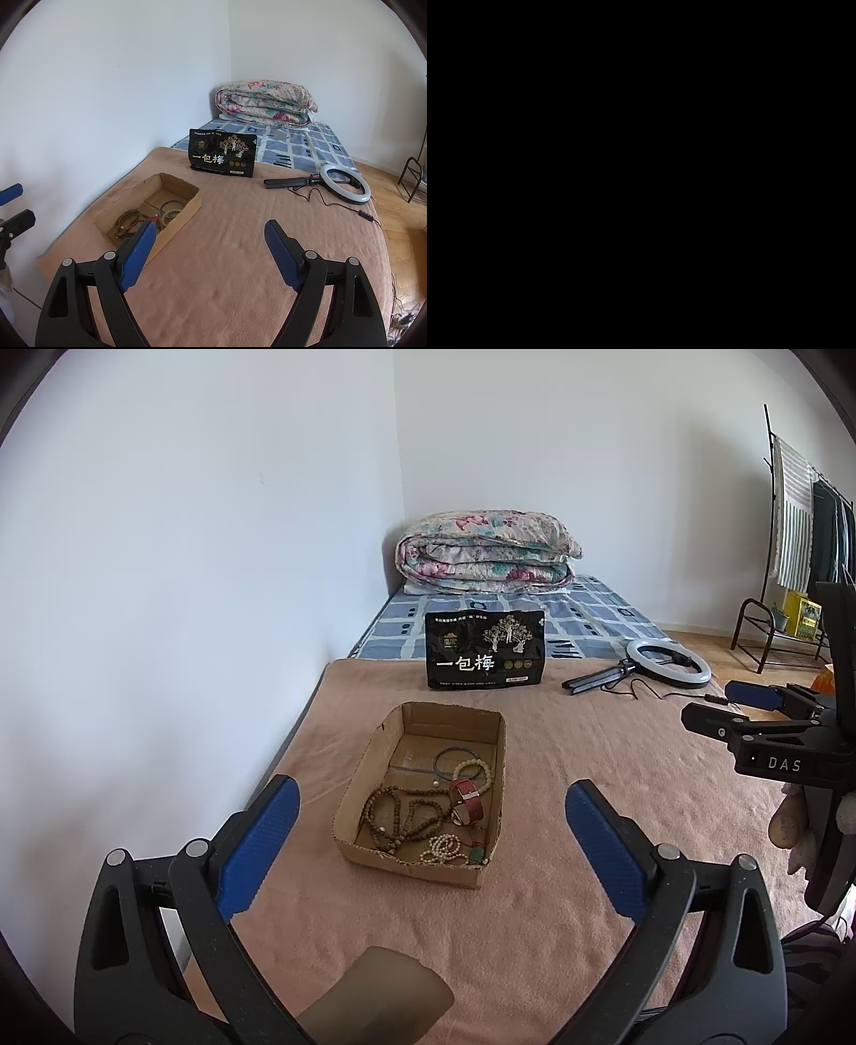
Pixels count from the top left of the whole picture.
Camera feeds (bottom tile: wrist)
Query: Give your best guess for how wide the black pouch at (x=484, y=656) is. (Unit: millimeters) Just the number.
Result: 154
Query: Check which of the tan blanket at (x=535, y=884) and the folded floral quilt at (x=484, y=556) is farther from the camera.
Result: folded floral quilt
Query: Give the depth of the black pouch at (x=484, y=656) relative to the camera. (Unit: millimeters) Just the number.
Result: 630
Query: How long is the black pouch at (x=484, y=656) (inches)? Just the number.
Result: 9.4
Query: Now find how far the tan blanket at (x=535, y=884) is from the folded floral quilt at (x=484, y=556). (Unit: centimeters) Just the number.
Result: 116.3
